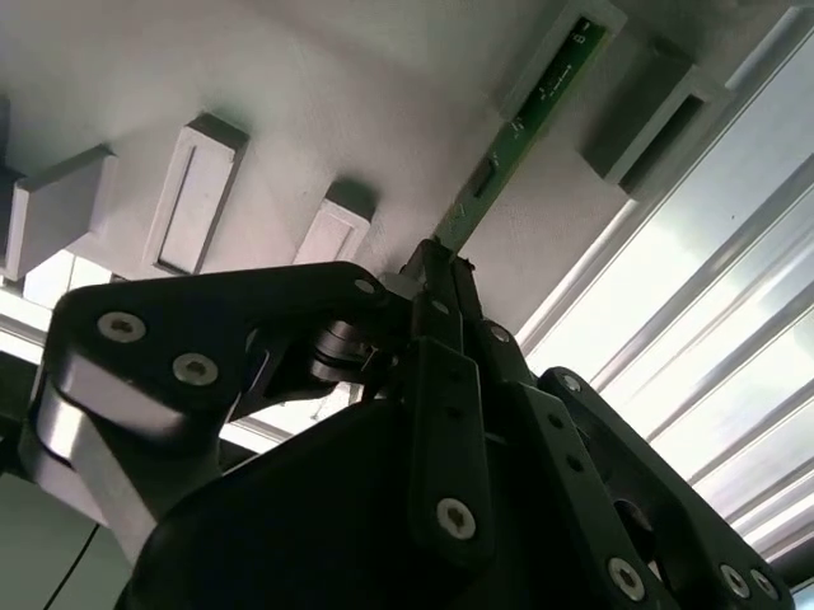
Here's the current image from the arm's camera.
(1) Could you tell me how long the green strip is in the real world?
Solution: 74 millimetres
